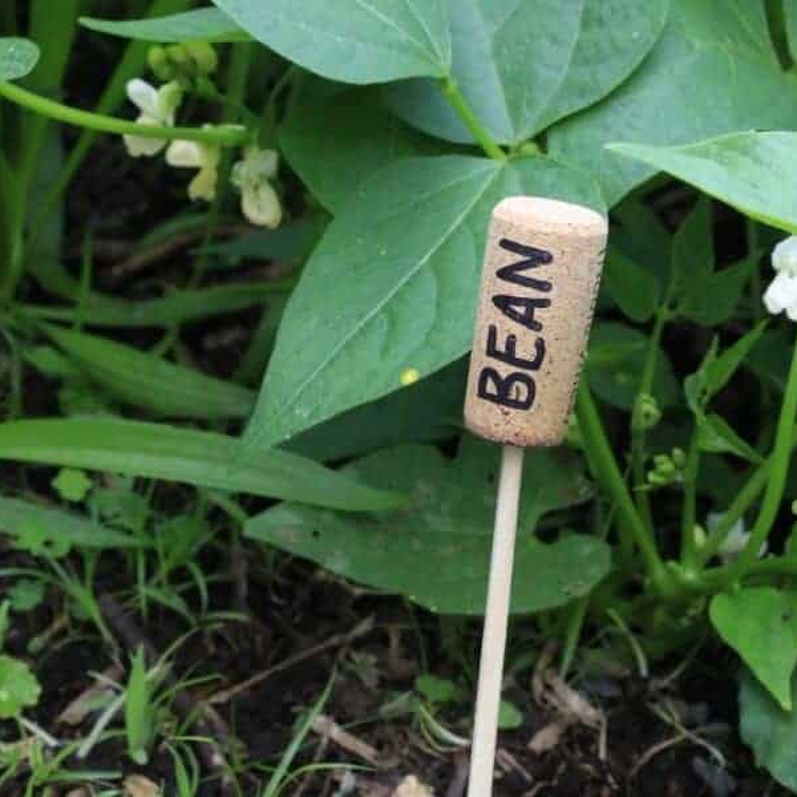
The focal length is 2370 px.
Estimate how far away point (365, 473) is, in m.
0.534
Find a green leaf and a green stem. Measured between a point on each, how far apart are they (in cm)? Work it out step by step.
Green leaf: pixel (449, 530), depth ≈ 52.7 cm
Green stem: pixel (779, 449), depth ≈ 48.8 cm
Difference in the image plane ≈ 7.1 cm
Depth difference = 52.7 - 48.8 = 3.9 cm
Distance = √(difference in the image plane² + depth difference²) = √(7.1² + 3.9²) = 8.1 cm
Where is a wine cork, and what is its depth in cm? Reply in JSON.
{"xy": [533, 319], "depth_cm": 41.3}
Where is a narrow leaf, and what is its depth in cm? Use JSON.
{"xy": [153, 380], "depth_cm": 59.2}
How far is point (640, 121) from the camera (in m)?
0.482
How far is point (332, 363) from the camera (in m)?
0.450
